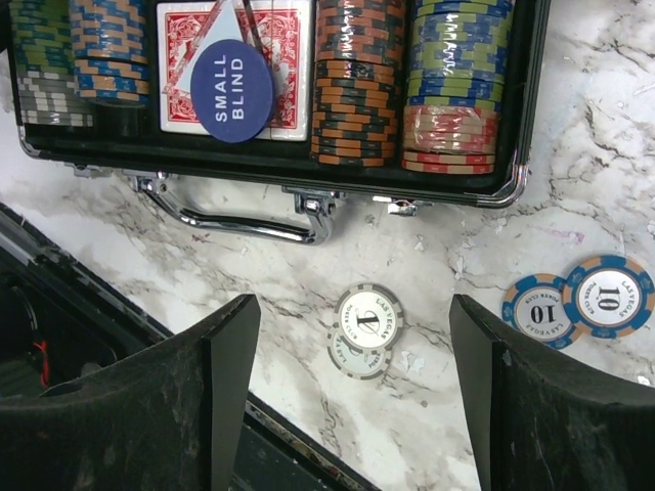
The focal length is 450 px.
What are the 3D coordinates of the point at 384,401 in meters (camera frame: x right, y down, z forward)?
(0.034, 0.093, 0.260)

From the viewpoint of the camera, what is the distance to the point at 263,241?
274 mm

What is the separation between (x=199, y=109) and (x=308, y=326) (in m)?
0.136

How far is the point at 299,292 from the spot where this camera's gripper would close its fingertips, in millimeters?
124

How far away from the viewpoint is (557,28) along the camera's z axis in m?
0.186

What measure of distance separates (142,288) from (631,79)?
314mm

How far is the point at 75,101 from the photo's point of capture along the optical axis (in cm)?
26.6

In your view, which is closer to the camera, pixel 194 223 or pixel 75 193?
pixel 194 223

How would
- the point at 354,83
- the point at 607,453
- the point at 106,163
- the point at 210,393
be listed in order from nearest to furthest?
the point at 607,453
the point at 210,393
the point at 354,83
the point at 106,163

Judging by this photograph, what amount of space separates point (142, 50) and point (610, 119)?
23.6cm

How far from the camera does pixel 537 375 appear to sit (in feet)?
0.246

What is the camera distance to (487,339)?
98 mm

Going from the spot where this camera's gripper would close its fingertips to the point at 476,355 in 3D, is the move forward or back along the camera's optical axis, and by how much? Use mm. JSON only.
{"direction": "back", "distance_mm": 42}

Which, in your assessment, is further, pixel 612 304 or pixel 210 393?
pixel 612 304

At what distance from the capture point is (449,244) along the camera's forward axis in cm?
22.5

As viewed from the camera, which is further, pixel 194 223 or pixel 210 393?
pixel 194 223

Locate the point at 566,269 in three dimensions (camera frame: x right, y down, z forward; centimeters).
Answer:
(11.6, 1.2, 20.4)

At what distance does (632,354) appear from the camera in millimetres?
198

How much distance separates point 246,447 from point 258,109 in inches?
9.01

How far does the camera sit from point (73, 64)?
10.23 inches

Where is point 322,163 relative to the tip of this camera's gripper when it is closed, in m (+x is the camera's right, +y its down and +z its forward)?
(-0.011, -0.056, 0.050)

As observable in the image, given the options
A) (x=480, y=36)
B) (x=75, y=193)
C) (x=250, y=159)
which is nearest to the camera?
(x=480, y=36)

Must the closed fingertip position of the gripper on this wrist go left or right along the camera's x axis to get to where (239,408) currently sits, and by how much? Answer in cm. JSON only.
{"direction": "left", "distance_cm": 3.5}

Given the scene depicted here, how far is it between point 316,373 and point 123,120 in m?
0.186

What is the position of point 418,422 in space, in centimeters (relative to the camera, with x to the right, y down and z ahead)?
(5.3, 10.3, 25.3)

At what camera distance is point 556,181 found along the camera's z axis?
19.8cm

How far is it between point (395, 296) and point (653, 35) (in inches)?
6.61
